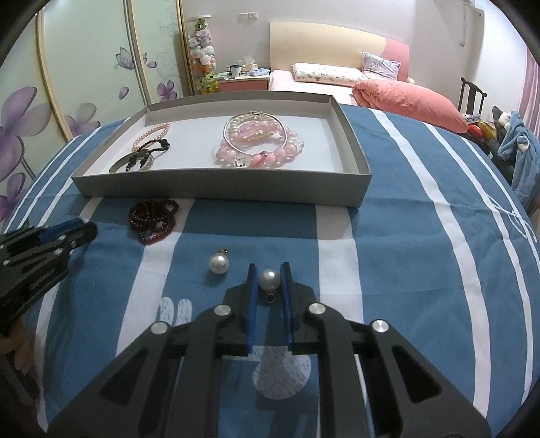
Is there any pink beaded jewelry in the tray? Yes, there is pink beaded jewelry in the tray.
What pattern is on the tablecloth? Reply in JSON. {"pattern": "stripes", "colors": ["blue", "white"]}
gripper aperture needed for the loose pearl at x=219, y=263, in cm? 1.3
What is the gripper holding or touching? The gripper has a small, shiny pearl-like stud at the tips of its black jaws.
